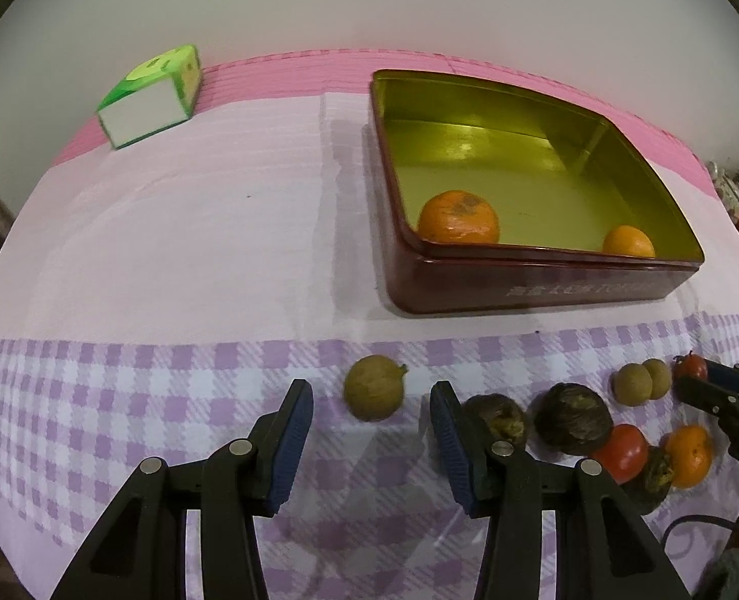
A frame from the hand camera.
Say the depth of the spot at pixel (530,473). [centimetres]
6.3 centimetres, roughly.

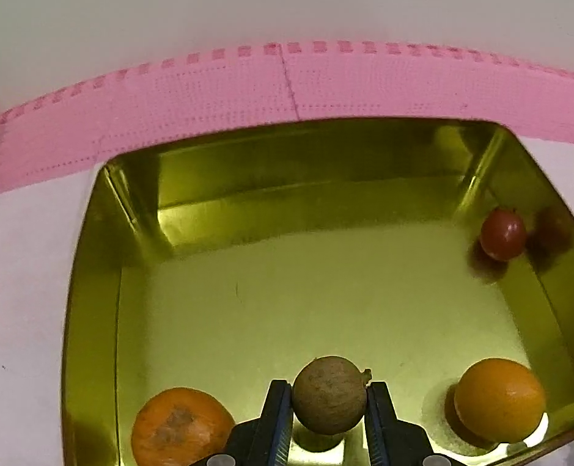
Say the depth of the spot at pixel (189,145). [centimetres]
18.7 centimetres, roughly.

